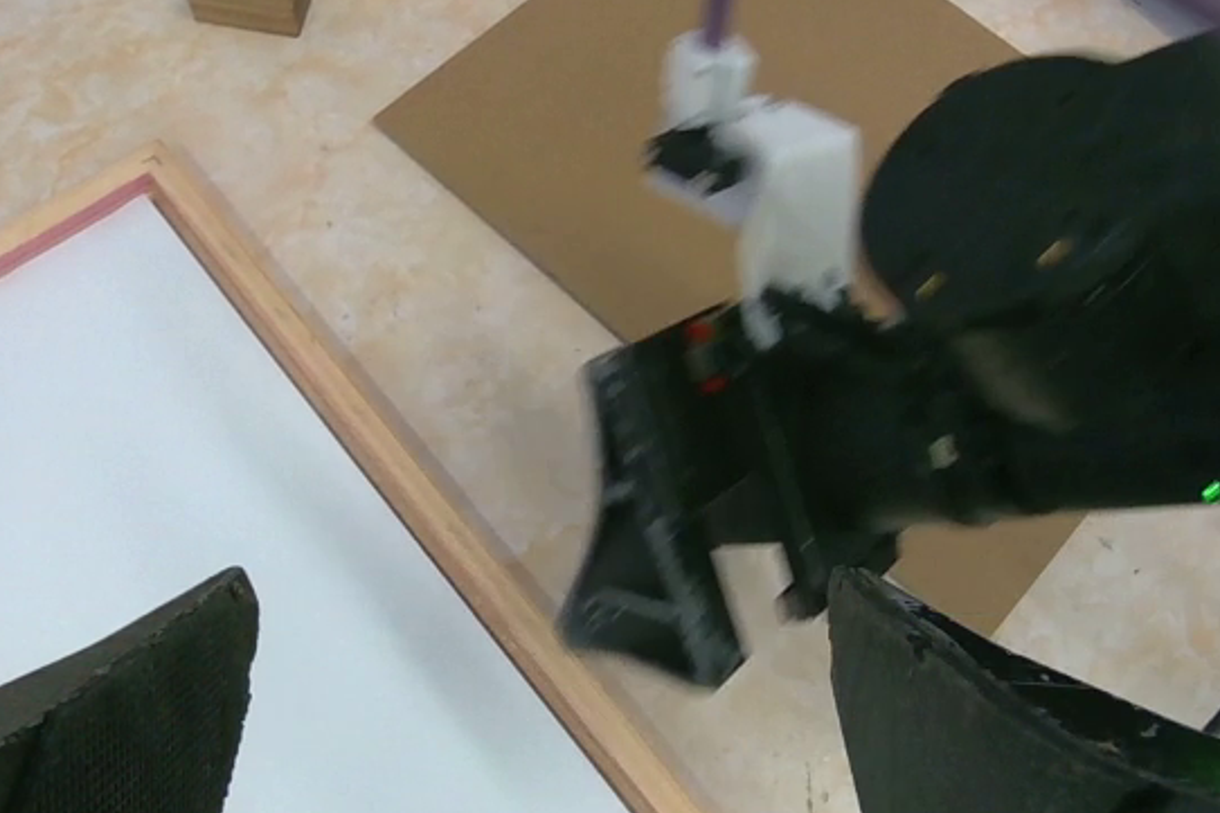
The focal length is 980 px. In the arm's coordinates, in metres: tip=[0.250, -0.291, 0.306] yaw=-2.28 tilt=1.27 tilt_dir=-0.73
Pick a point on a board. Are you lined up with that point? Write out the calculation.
Board: at (86, 429)
Going straight down, the gripper lands at: (506, 774)
Error right in the image ≈ -0.200 m
Error up in the image ≈ 0.154 m
Image right, in the arm's axes = (cos(yaw), sin(yaw)) = (cos(-2.28), sin(-2.28)) = (-0.651, -0.759)
Image up, in the arm's axes = (-sin(yaw), cos(yaw)) = (0.759, -0.651)
Move = error right × image right + error up × image up = -0.200 × (-0.651, -0.759) + 0.154 × (0.759, -0.651) = (0.247, 0.052) m
Goal = tip + move = (0.250, -0.291) + (0.247, 0.052) = (0.497, -0.239) m
Distance to move = √(0.247² + 0.052²) = 0.252 m
Lined up (within 0.02 m)? 0.252 ≥ 0.02, so no
